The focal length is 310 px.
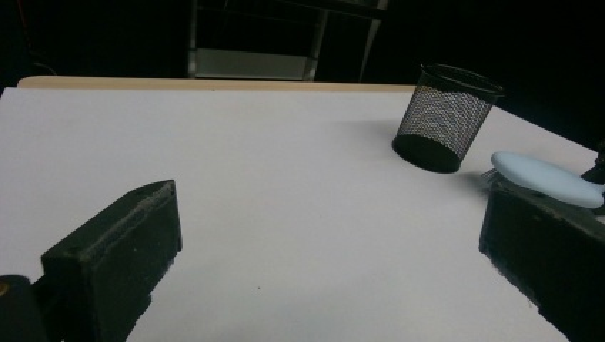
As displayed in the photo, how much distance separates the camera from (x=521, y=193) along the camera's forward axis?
0.078m

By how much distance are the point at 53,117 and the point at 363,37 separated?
2.092m

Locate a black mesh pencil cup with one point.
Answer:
(445, 117)

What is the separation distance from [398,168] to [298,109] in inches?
6.30

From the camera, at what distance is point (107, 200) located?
0.212m

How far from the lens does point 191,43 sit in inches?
58.81

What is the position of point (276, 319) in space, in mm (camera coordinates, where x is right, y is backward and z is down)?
(-14, -166, 80)

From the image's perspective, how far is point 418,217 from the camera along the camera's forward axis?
0.274m

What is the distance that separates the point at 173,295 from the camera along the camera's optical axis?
0.164m

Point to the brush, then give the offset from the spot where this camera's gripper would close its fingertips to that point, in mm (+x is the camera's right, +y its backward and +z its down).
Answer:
(547, 180), offset (222, -177, 1)

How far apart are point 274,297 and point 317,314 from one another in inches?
1.02

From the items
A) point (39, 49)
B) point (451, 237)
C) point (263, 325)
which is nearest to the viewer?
point (263, 325)

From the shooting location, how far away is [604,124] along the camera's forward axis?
0.944 metres

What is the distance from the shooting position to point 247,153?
0.302 m

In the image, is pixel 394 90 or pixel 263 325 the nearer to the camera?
pixel 263 325

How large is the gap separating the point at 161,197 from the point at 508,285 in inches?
9.86

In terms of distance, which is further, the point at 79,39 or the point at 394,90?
the point at 79,39

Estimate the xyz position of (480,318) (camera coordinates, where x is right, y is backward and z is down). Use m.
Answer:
(0.113, -0.195, 0.094)

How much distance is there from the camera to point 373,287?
0.198 meters
